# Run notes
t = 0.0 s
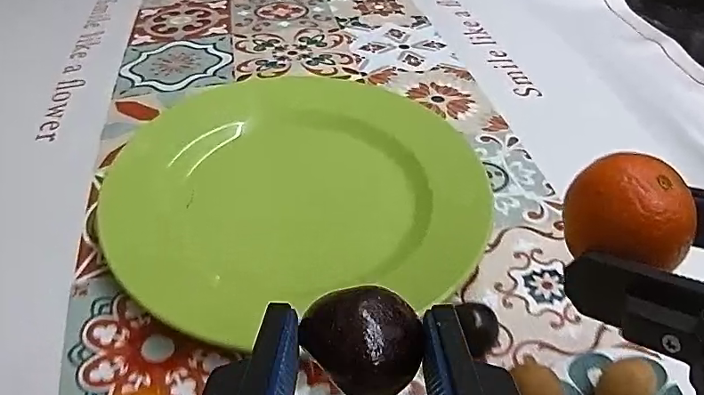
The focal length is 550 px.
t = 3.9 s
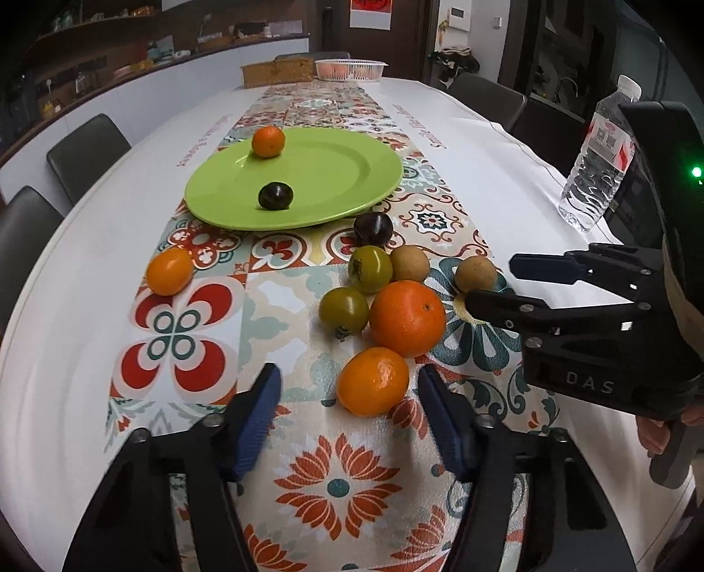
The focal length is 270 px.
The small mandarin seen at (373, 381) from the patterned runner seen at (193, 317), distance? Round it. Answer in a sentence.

The small mandarin seen at (373, 381) and the patterned runner seen at (193, 317) sit about 13 cm from each other.

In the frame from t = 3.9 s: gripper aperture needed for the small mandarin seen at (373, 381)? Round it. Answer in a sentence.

The width of the small mandarin seen at (373, 381) is 3 cm.

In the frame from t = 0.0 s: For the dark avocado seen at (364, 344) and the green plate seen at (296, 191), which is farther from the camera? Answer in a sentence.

Between the dark avocado seen at (364, 344) and the green plate seen at (296, 191), the object deeper in the scene is the green plate.

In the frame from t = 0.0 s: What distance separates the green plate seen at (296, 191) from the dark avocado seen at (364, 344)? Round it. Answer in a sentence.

A string stretched from the green plate seen at (296, 191) to the dark avocado seen at (364, 344) would measure 21 cm.

